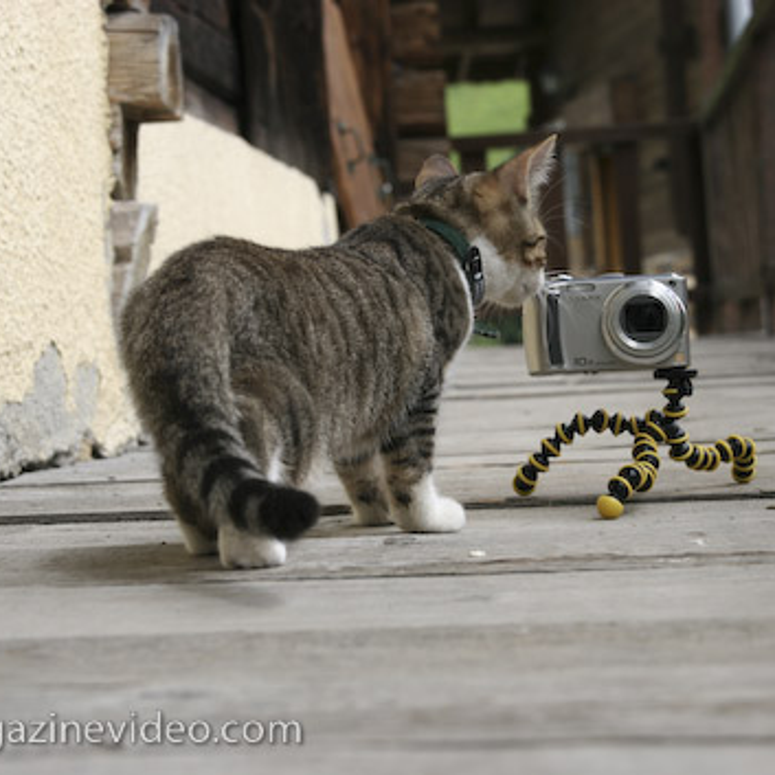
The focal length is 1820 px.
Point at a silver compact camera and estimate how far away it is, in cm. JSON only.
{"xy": [607, 323], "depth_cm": 114.7}
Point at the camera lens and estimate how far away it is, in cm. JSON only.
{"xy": [644, 323], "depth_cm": 115.7}
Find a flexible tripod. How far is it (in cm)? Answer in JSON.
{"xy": [644, 446], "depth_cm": 116.9}
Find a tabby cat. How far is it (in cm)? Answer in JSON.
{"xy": [323, 358], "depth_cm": 103.7}
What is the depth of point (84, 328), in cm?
145.8
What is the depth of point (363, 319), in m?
1.08
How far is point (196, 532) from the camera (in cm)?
101.5
